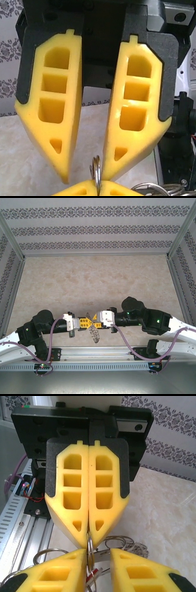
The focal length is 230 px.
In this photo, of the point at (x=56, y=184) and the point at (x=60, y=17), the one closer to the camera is the point at (x=60, y=17).
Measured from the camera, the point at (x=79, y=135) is 62.1 centimetres away.
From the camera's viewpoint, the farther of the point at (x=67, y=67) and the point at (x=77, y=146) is the point at (x=77, y=146).
